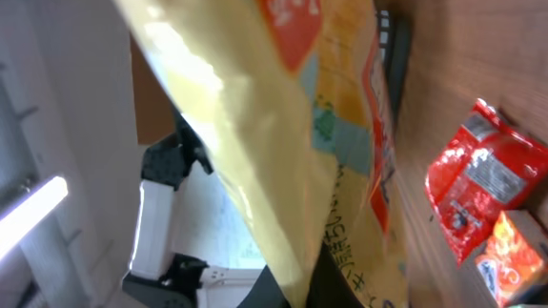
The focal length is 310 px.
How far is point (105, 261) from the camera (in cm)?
290.1
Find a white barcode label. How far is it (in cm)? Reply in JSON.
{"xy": [479, 127], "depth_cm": 30.4}
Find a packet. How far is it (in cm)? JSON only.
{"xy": [492, 164], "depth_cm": 27.7}
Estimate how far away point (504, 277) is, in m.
0.262
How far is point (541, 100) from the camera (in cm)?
27.0
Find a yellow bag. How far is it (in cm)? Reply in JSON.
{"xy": [249, 77], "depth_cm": 6.6}
